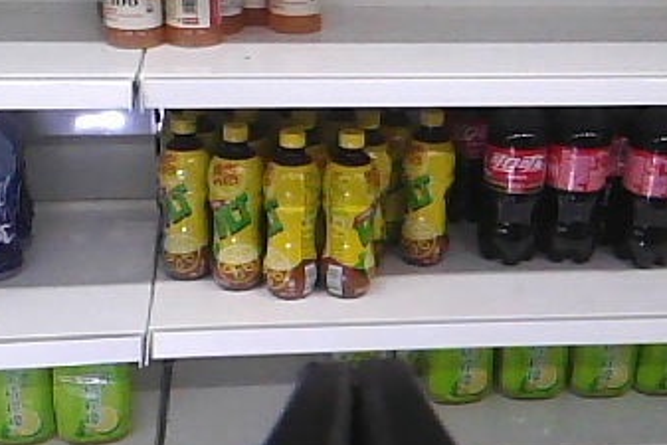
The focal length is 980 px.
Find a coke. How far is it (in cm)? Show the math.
Position in the image: (515, 165)
Opposite edges: (483, 183), (540, 188)
Apparent size = √((540 - 483)² + (188 - 183)²) = 57 px
Actual size ≈ 7.1 cm
Depth = focal length · actual size / apparent size = 980 · 7.1 / 57 = 122.1 cm
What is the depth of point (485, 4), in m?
1.34
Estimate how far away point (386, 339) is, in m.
1.13
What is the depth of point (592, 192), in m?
1.24
